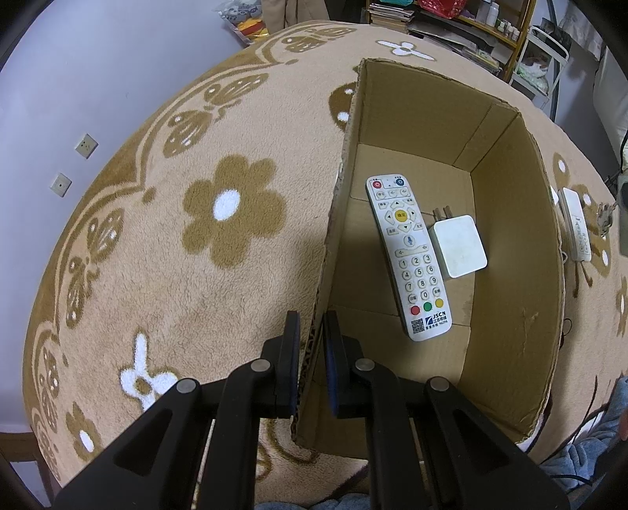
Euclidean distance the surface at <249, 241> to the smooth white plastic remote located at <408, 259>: 137 millimetres.
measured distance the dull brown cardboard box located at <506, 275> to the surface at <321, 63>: 368 millimetres.
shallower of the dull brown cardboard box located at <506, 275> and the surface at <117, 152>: The dull brown cardboard box located at <506, 275>.
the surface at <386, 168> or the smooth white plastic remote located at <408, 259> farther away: The surface at <386, 168>.
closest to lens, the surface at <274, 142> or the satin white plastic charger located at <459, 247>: The satin white plastic charger located at <459, 247>.
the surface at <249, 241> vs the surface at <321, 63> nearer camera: The surface at <249, 241>.
